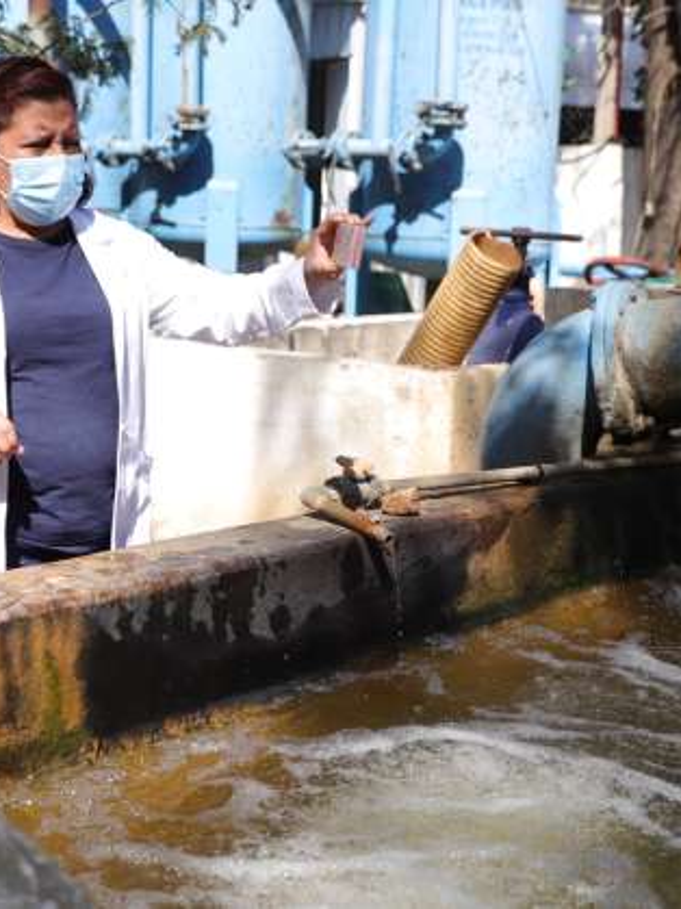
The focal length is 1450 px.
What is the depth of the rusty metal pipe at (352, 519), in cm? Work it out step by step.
Edges: (303, 492), (392, 534)
Actual size ≈ 22.7 cm
Size in the image = sqrt((392 - 303)^2 + (534 - 492)^2) = 98 px
Depth = focal length * actual size / size in the image = 1450 * 22.7 / 98 = 335.9 cm
